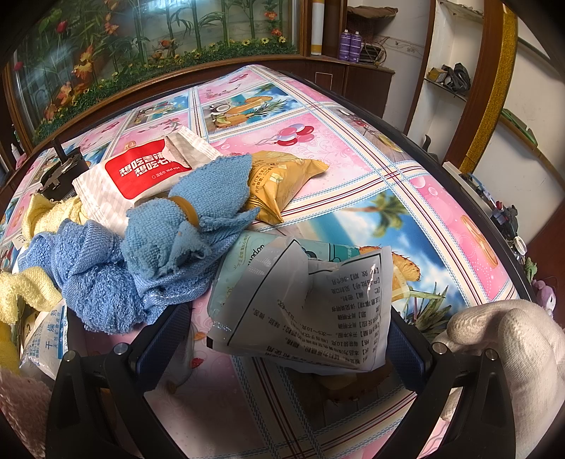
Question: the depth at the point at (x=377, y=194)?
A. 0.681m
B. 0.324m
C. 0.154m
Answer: C

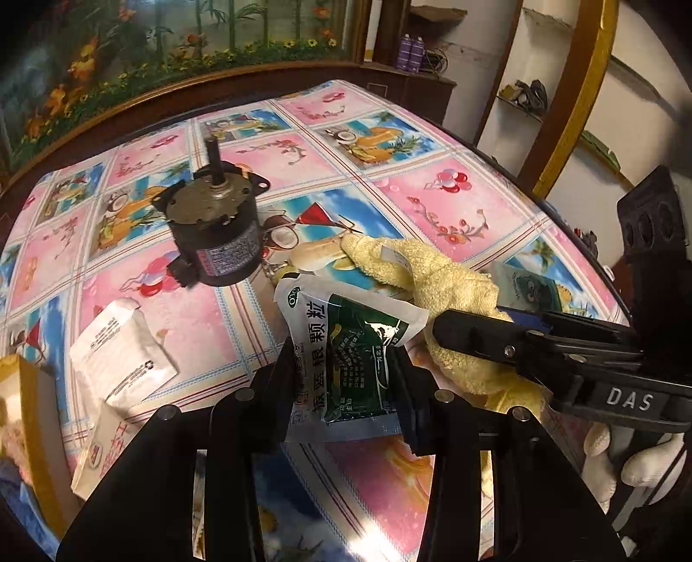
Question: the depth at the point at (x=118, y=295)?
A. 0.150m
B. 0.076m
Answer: A

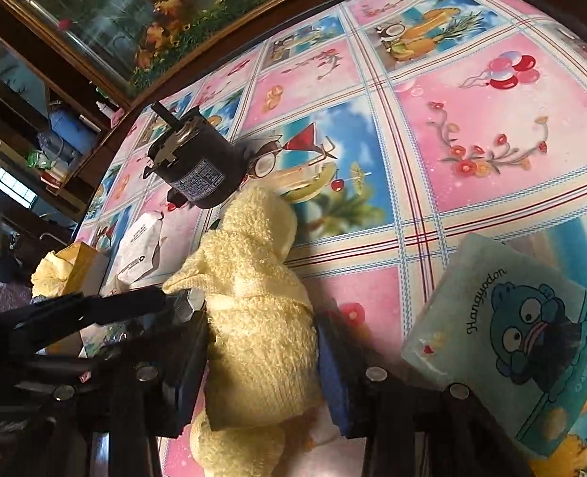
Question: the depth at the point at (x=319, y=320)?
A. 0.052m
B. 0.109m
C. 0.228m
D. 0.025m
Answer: B

